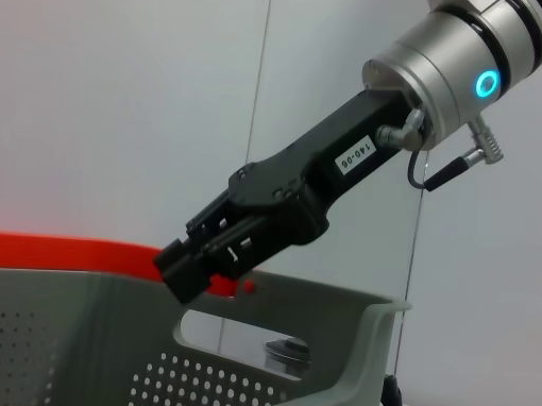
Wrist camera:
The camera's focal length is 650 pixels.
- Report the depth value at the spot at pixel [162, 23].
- about 0.537 metres
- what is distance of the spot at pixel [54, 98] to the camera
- about 0.459 metres
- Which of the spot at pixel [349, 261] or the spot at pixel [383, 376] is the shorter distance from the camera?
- the spot at pixel [383, 376]
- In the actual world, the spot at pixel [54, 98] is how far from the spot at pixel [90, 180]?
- about 0.067 metres
